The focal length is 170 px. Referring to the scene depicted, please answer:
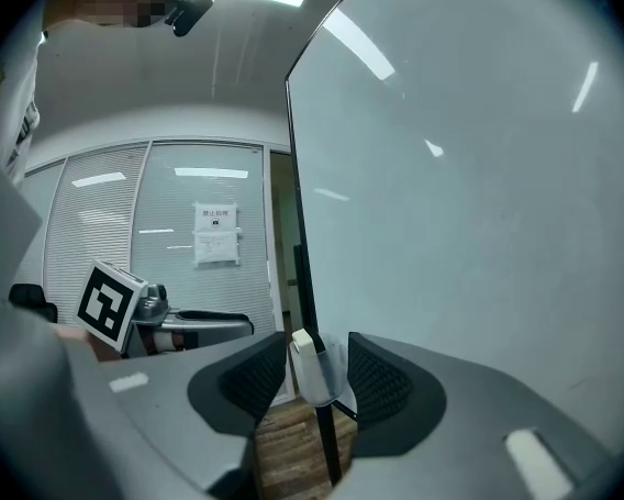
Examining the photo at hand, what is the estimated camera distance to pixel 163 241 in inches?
38.91

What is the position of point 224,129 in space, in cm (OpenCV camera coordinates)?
(-84.6, -117.3, 131.4)

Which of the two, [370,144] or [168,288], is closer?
[370,144]

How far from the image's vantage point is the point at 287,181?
1556 millimetres

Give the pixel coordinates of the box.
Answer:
(314, 373)

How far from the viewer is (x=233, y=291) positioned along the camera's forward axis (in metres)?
1.150

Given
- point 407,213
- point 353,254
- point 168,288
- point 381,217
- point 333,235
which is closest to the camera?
point 407,213

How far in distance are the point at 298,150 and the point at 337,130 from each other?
134 mm

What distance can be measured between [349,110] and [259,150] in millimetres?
1562

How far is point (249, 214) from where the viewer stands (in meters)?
1.306

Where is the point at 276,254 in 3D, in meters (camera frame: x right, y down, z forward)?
(-0.295, 0.035, 1.354)

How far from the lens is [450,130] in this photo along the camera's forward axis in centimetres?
10.3

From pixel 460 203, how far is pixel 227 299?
1319 mm

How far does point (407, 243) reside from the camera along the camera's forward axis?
153mm

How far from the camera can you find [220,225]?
117.7 cm

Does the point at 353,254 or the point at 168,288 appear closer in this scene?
the point at 353,254

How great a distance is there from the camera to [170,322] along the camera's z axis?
0.425 feet

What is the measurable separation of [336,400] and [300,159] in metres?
0.492
